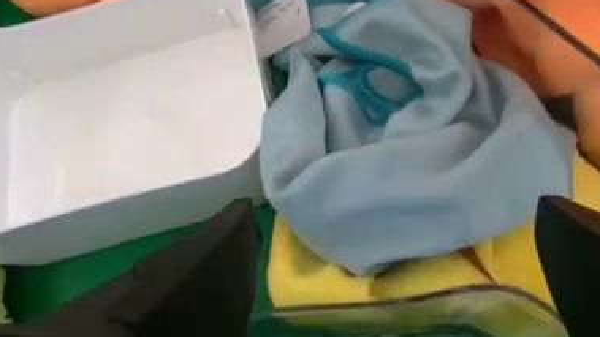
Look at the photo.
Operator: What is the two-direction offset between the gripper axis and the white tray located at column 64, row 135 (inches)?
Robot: Left by 7.7 inches, down by 2.1 inches.
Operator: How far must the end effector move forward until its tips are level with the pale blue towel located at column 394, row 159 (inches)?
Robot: 3.6 inches.
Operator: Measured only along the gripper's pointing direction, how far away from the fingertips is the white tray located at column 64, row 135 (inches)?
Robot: 8.4 inches.
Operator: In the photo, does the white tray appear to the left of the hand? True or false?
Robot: True.
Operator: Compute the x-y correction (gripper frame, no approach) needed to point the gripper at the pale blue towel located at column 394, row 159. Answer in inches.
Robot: Right by 0.3 inches, down by 0.8 inches.
